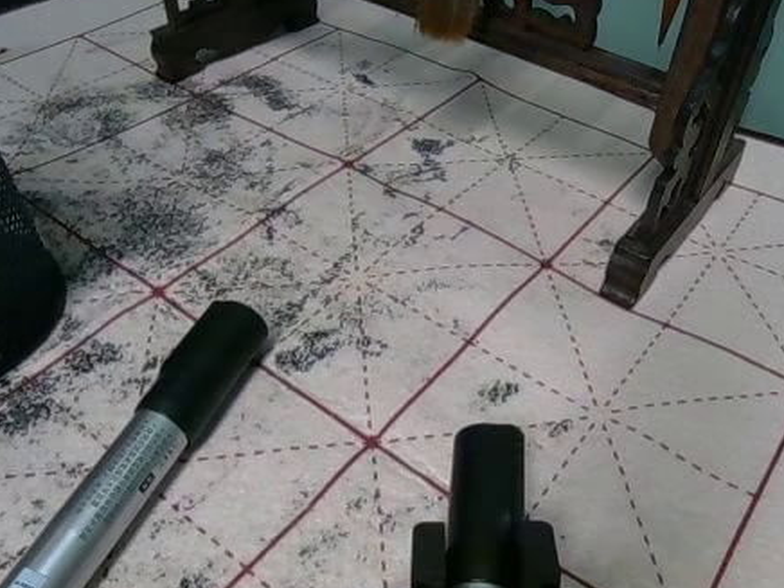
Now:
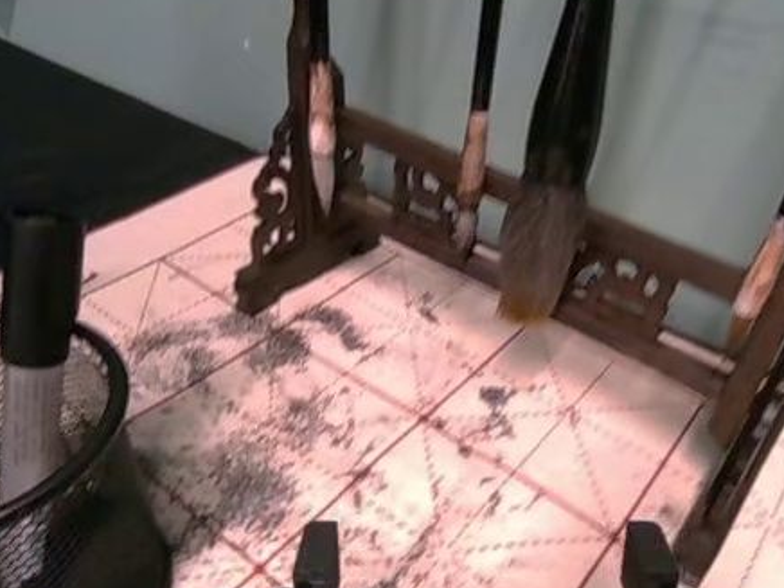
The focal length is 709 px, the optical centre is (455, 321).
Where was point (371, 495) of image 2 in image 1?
[285, 229]
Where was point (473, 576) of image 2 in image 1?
[388, 296]
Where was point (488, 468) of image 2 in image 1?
[414, 205]
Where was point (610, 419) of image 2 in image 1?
[553, 165]
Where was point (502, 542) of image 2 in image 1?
[422, 266]
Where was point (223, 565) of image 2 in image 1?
[120, 289]
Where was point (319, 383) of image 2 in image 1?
[239, 138]
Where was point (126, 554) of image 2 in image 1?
out of view
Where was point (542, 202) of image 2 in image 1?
out of view
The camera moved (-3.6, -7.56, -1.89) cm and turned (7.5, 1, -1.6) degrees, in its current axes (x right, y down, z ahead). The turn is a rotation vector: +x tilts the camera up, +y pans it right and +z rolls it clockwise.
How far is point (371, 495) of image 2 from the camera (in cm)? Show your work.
Match in image 1: (285, 229)
Lens distortion: small
With the camera's turn undone = (285, 229) rotated by (-7.5, -1, 1.6) degrees = (275, 317)
Disparity in y = 317 - 495 = -178 px
Pixels from centre = 317 - 321 = -4 px
Depth = (focal length · move down - pixels from centre · move ahead) / disparity = (709 · (-7.56) - (-4) · (-1.89)) / (-178) = (-5360.04 - 7.56) / (-178) = -5367.6 / (-178) = 30.2 cm
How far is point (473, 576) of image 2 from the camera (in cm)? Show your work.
Match in image 1: (388, 296)
Lens distortion: small
With the camera's turn undone = (388, 296) rotated by (-7.5, -1, 1.6) degrees = (375, 387)
Disparity in y = 387 - 576 = -189 px
Pixels from centre = 387 - 321 = 66 px
Depth = (focal length · move down - pixels from centre · move ahead) / disparity = (709 · (-7.56) - 66 · (-1.89)) / (-189) = (-5360.04 - (-124.74)) / (-189) = -5235.3 / (-189) = 27.7 cm
